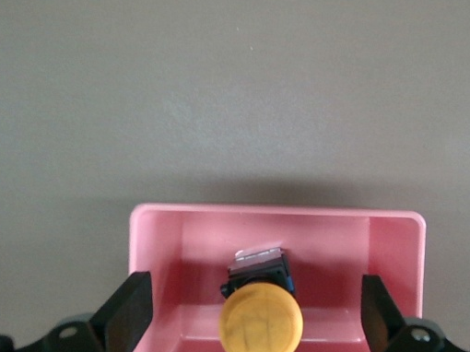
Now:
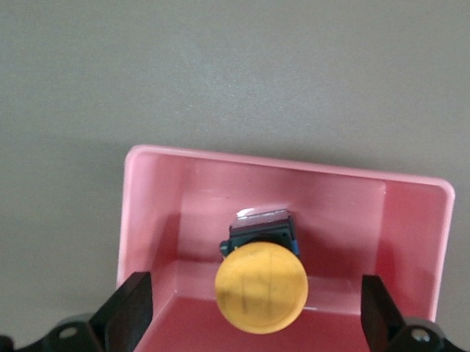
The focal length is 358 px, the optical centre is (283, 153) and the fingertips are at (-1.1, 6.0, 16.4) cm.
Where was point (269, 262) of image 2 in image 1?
[266, 301]
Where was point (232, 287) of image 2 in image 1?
[234, 327]
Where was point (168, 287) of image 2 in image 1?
[174, 331]
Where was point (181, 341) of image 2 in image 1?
out of view
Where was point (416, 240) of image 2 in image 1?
[397, 266]
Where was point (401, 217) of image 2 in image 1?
[383, 246]
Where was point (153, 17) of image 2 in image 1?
[145, 82]
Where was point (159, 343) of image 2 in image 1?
out of view
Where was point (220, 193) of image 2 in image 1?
[218, 238]
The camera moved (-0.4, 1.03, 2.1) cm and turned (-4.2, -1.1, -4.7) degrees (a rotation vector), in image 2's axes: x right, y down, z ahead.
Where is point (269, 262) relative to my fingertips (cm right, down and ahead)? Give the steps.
In image 1: (266, 301)
Lens distortion: small
Without the rotation = (266, 301) rotated by (4.2, 1.1, 4.7) degrees = (263, 269)
Parallax in y = 269 - 262 = 7 px, too small to triangulate
Depth ≈ 14.6 cm
Right of the camera = (x - centre x) * depth / focal length = (269 - 283) * 14.6 / 358 = -0.6 cm
Down from the camera = (y - centre y) * depth / focal length = (262 - 153) * 14.6 / 358 = 4.4 cm
Offset = (right, down, depth) - fingertips = (-0.6, 4.4, 14.6) - (-1.1, 6.0, 16.4) = (0.5, -1.6, -1.8) cm
If I closed now, would that point be between the fingertips? maybe
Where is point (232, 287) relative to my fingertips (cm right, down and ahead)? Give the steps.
In image 1: (234, 327)
Lens distortion: small
Without the rotation = (234, 327) rotated by (4.2, 1.1, 4.7) degrees = (230, 291)
Parallax in y = 291 - 287 = 4 px, too small to triangulate
Depth ≈ 14.5 cm
Right of the camera = (x - centre x) * depth / focal length = (232 - 283) * 14.5 / 358 = -2.1 cm
Down from the camera = (y - centre y) * depth / focal length = (287 - 153) * 14.5 / 358 = 5.4 cm
Offset = (right, down, depth) - fingertips = (-2.1, 5.4, 14.5) - (-1.1, 6.0, 16.4) = (-1.0, -0.6, -1.9) cm
If I closed now, would that point be between the fingertips? yes
